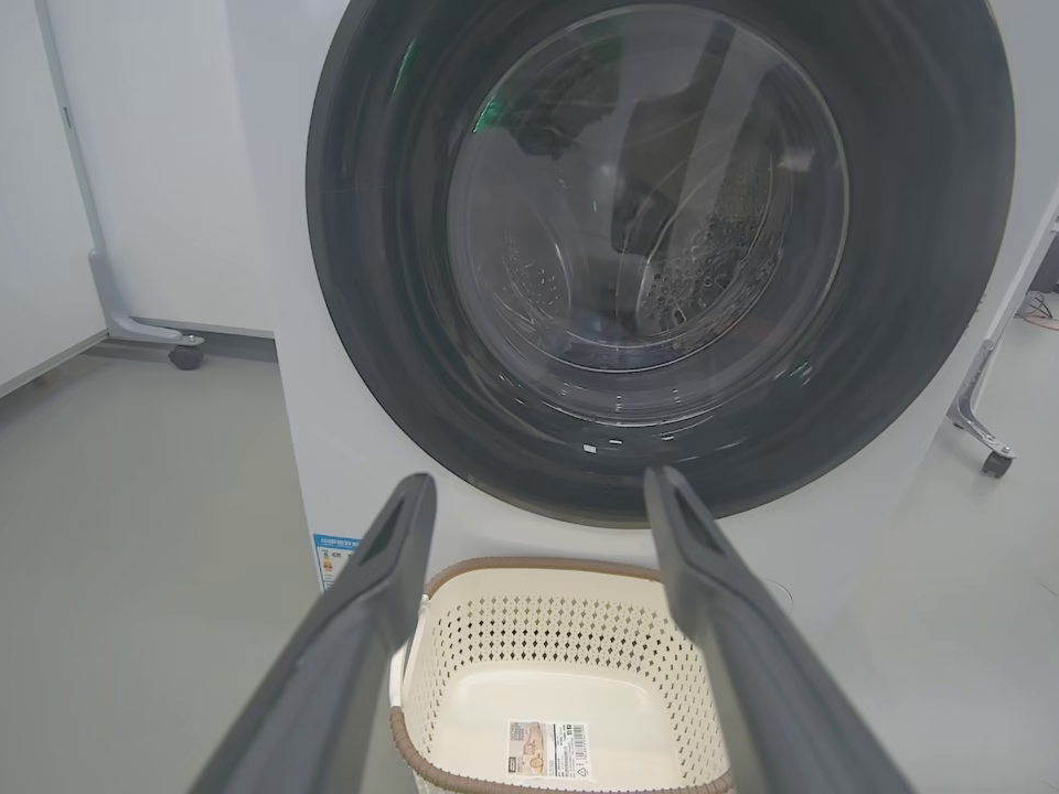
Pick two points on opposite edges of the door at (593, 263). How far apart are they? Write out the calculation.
Physical size: about 46.4 cm
Edge pixels: (316, 263), (993, 263)
Size in pixels = 993 - 316 = 677 px
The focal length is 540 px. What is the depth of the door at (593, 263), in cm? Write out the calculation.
Depth = focal length * physical size / size in pixels = 540 * 46.4 / 677 = 37.0 cm
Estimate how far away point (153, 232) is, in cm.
88.4
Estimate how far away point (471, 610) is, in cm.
50.8
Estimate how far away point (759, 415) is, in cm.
44.7
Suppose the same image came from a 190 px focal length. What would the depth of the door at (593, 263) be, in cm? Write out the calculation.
Depth = focal length * physical size / size in pixels = 190 * 46.4 / 677 = 13.0 cm
